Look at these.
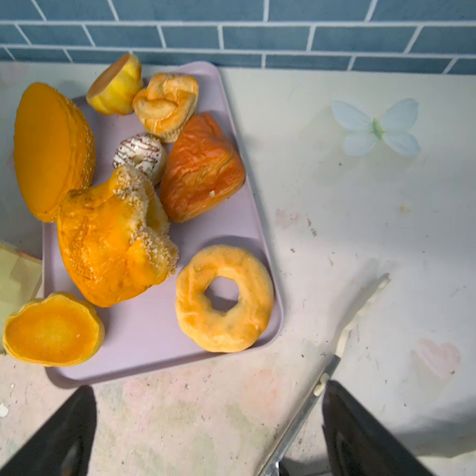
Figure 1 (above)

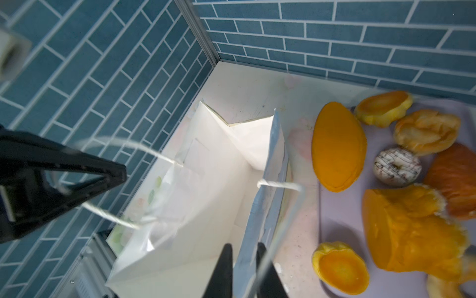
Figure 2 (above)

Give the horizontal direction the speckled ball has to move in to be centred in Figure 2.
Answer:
left
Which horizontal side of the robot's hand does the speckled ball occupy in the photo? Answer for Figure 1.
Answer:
left
